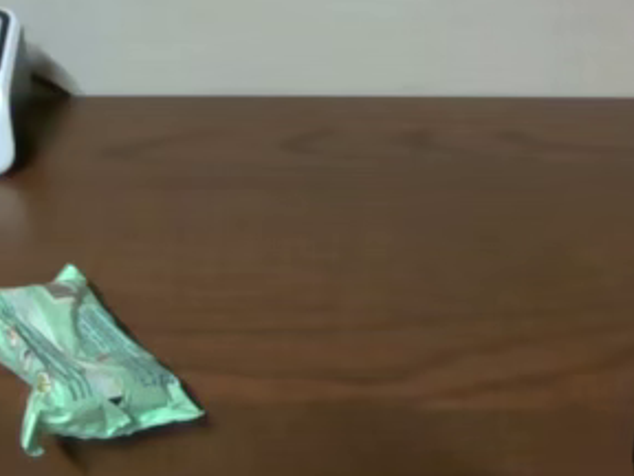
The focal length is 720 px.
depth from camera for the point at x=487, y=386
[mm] From the lens, the point at x=487, y=386 is about 334 millimeters away.
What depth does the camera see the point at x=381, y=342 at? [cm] Relative to the camera, the point at x=381, y=342 sits at a depth of 35.5 centimeters.
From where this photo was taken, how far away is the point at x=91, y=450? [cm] Relative to the camera, the point at x=91, y=450 sits at a depth of 29.4 centimeters.
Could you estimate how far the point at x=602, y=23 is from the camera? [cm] Measured from the camera, the point at x=602, y=23 is 58.0 centimeters away.
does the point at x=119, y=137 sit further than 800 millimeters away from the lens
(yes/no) no
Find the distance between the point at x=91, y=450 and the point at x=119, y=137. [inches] The point at x=91, y=450 and the point at x=119, y=137 sit about 11.7 inches from each other.
